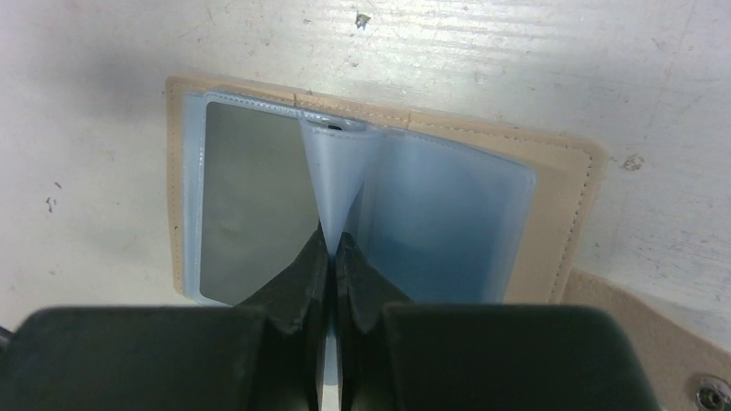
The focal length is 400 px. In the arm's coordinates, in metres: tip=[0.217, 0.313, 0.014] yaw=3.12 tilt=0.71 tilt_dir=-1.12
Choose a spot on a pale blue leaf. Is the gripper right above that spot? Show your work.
Pale blue leaf: at (338, 164)
Going straight down, the gripper lands at: (338, 232)
Offset right in the picture ≈ 0.003 m
Offset up in the picture ≈ 0.029 m
Picture right, in the arm's axes = (cos(yaw), sin(yaw)) = (cos(3.12), sin(3.12)) = (-1.000, 0.022)
Picture up, in the arm's axes = (-sin(yaw), cos(yaw)) = (-0.022, -1.000)
Move = offset right × picture right + offset up × picture up = 0.003 × (-1.000, 0.022) + 0.029 × (-0.022, -1.000) = (-0.004, -0.029) m
Goal = tip + move = (0.217, 0.313) + (-0.004, -0.029) = (0.213, 0.284) m
Distance to move = √((-0.004)² + (-0.029)²) = 0.029 m
Lined up (within 0.02 m)? 0.029 ≥ 0.02, so no
